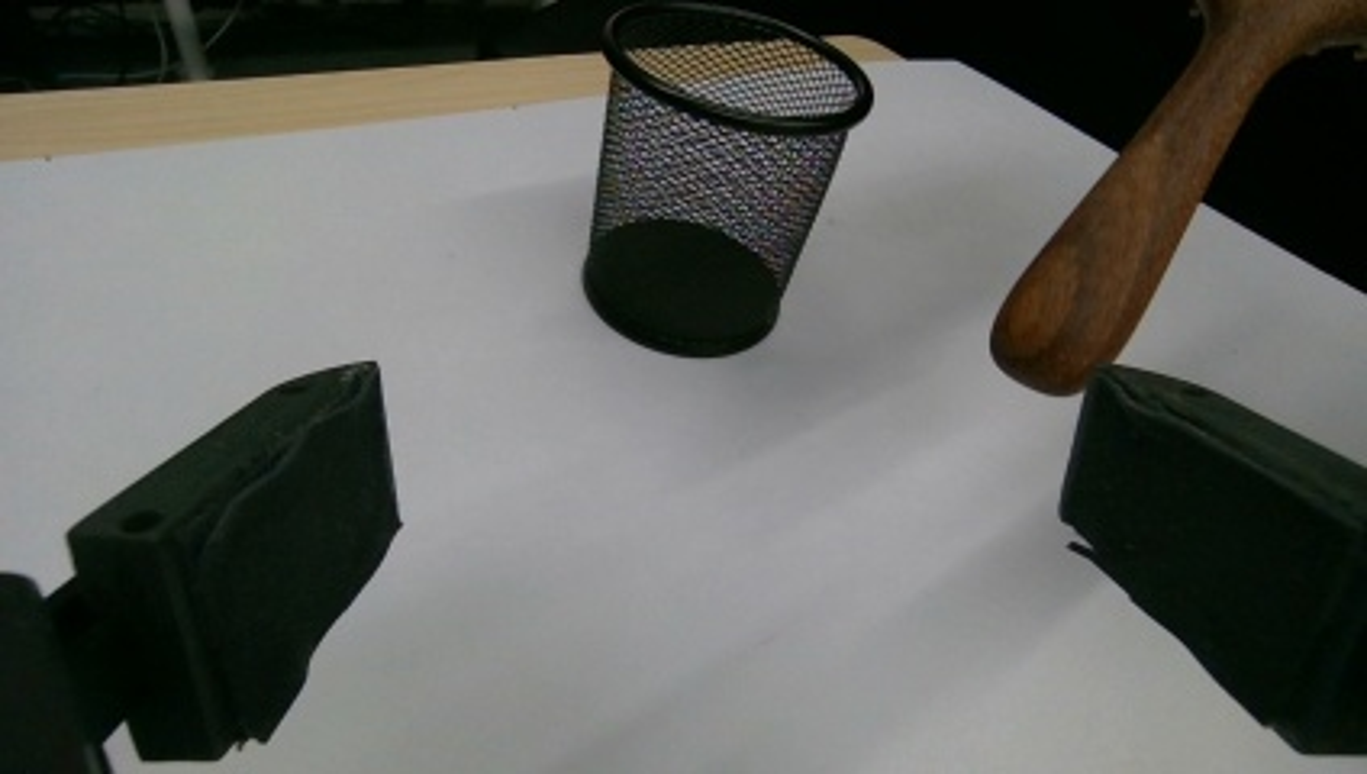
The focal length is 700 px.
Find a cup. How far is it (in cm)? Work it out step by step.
Pixel: (691, 278)
Endpoints: (599, 172), (824, 190)
Size in pixels = √((824 − 599)² + (190 − 172)²) = 226 px
True size ≈ 7.7 cm
Distance = focal length × true size / size in pixels = 700 × 7.7 / 226 = 23.8 cm
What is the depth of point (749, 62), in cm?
25.5
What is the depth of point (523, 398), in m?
0.23
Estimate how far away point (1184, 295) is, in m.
0.38
